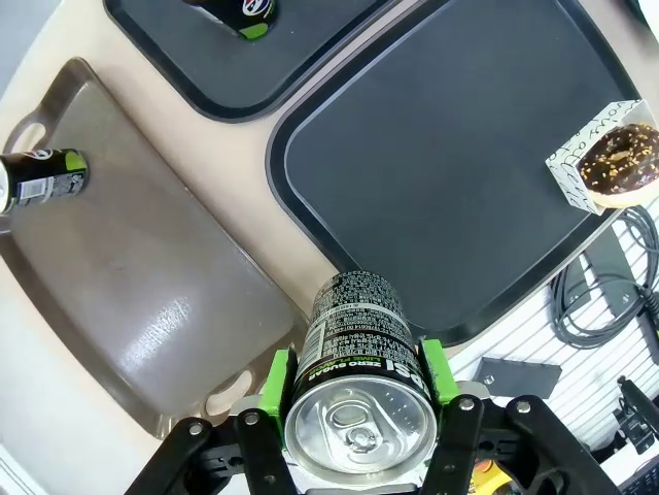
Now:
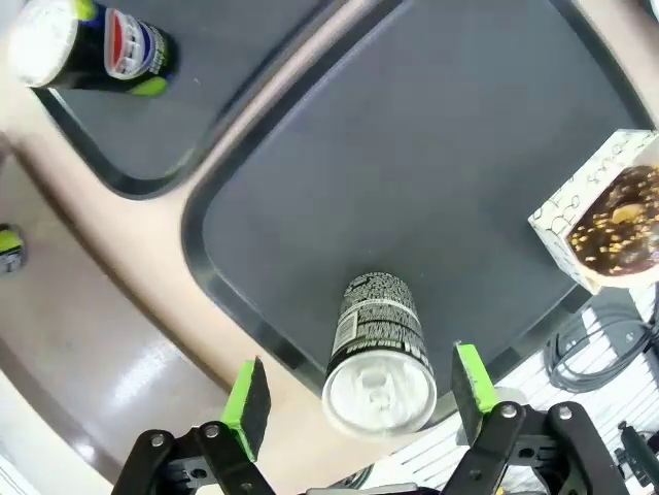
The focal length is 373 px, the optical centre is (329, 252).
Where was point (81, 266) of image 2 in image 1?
[153, 188]
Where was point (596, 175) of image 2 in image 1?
[597, 129]
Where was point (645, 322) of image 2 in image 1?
[639, 285]
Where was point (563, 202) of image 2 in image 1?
[573, 147]
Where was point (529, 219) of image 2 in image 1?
[546, 161]
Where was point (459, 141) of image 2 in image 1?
[495, 97]
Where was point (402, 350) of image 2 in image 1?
moved
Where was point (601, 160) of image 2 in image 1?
[601, 120]
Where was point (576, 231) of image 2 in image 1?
[583, 166]
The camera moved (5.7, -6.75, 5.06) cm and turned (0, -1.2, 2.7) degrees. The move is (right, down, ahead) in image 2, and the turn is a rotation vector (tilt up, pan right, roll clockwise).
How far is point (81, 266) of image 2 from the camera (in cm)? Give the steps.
Match in image 1: (153, 188)
Lens distortion: too large to triangulate
Estimated depth ≈ 28.8 cm
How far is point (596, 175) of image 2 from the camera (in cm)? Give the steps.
Match in image 1: (597, 129)
Lens distortion: too large to triangulate
Estimated depth ≈ 19.8 cm
